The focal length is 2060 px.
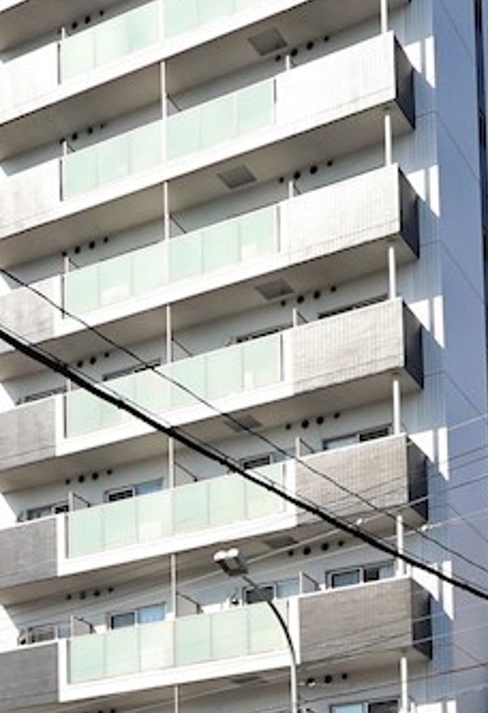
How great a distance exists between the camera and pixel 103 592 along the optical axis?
55.1 metres

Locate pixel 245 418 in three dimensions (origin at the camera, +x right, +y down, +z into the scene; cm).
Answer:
(3, 158, 5240)

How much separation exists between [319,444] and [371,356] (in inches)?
130

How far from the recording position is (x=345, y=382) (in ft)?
165

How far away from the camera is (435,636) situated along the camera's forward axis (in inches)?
1913

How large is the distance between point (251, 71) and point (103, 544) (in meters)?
13.5

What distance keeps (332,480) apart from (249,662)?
192 inches

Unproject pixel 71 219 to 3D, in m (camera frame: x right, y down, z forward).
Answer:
(-4.78, -3.80, 57.07)

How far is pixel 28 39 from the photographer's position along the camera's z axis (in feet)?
201

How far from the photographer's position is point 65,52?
191 feet

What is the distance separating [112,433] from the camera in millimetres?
54183

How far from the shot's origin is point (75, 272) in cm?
5619

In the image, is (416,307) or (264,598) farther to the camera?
(416,307)

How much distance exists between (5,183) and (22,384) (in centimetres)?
576

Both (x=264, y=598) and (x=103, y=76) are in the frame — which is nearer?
(x=264, y=598)

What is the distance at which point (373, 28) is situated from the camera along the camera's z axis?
5431 cm

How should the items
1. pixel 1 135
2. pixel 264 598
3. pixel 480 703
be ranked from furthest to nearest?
pixel 1 135, pixel 480 703, pixel 264 598

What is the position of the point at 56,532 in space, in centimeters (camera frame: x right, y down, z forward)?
(-496, 465, 5438)

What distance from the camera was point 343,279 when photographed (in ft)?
173

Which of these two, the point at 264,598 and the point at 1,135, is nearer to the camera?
the point at 264,598

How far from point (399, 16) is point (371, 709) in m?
17.9

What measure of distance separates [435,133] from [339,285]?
459cm

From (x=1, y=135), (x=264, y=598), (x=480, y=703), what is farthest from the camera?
(x=1, y=135)
